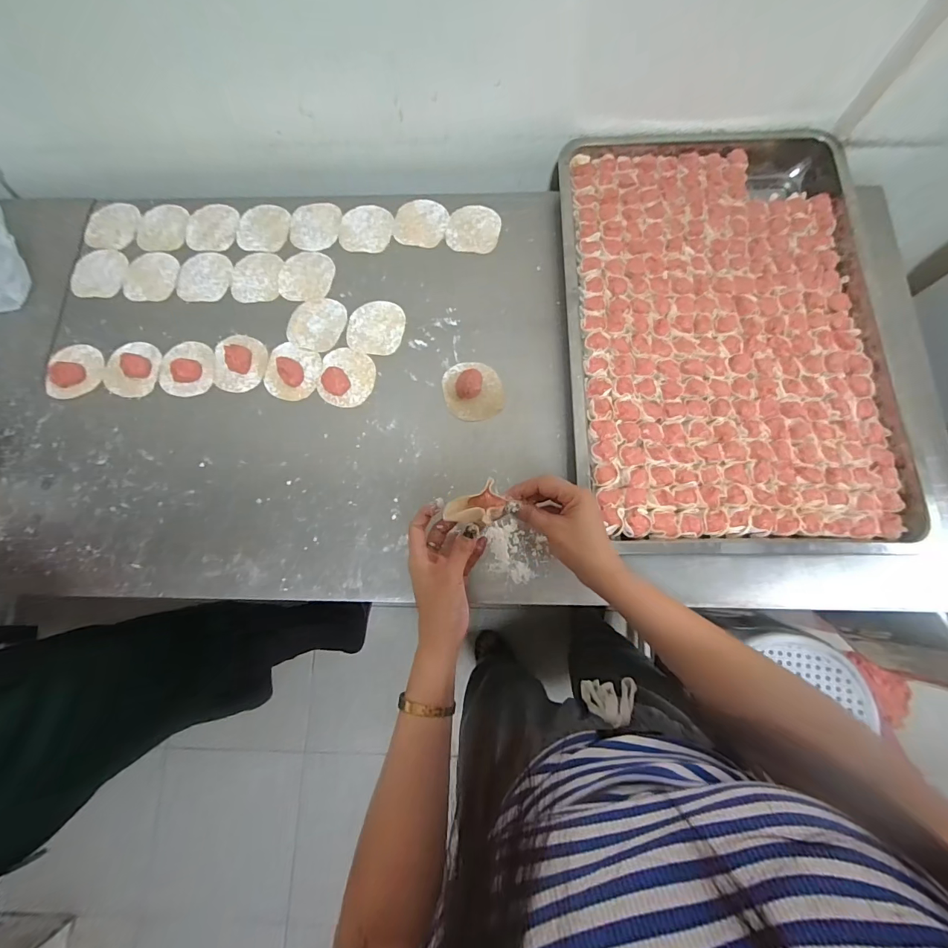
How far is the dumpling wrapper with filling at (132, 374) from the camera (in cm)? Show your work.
Opposite edges: (104, 370), (159, 370)
Real size: about 7.6 cm
Apparent size = 159 - 104 = 55 px
Focal length: about 420 px
Depth = focal length * real size / apparent size = 420 * 7.6 / 55 = 58.0 cm
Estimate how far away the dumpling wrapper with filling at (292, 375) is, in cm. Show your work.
Opposite edges: (299, 347), (282, 400)
Real size: about 7.7 cm
Apparent size = sqrt((299 - 282)^2 + (400 - 347)^2) = 56 px
Depth = focal length * real size / apparent size = 420 * 7.7 / 56 = 57.8 cm
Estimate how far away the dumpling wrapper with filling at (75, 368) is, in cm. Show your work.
Opposite edges: (45, 372), (103, 372)
Real size: about 8.1 cm
Apparent size = 103 - 45 = 58 px
Depth = focal length * real size / apparent size = 420 * 8.1 / 58 = 58.7 cm
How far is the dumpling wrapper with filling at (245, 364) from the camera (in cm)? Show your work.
Opposite edges: (240, 334), (240, 393)
Real size: about 8.2 cm
Apparent size = 393 - 334 = 59 px
Depth = focal length * real size / apparent size = 420 * 8.2 / 59 = 58.4 cm
